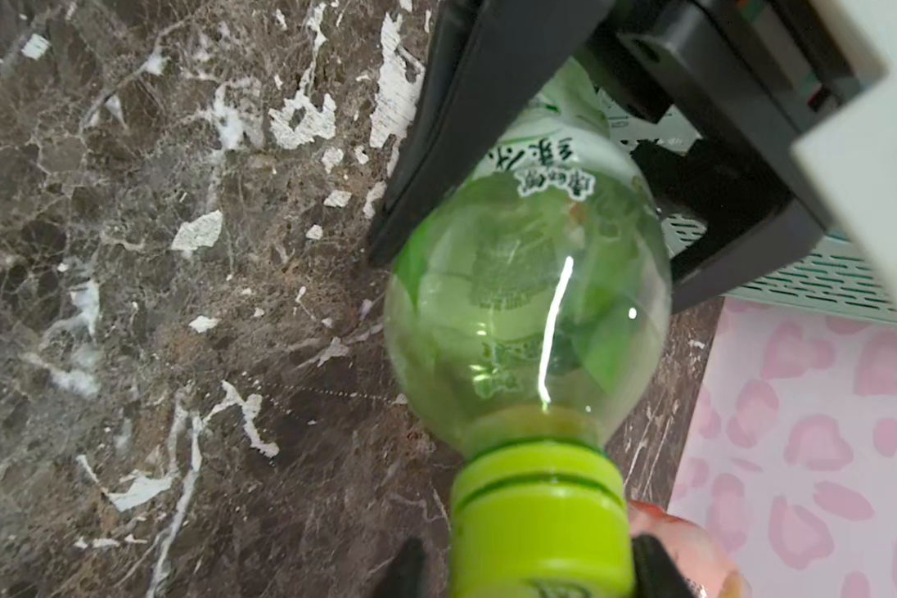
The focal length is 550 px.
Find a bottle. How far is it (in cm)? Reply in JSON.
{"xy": [528, 302], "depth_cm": 10.2}
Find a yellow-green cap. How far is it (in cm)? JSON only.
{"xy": [539, 547], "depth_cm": 7.9}
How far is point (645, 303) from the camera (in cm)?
11.2
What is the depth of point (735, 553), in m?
0.596
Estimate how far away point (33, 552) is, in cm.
21.8
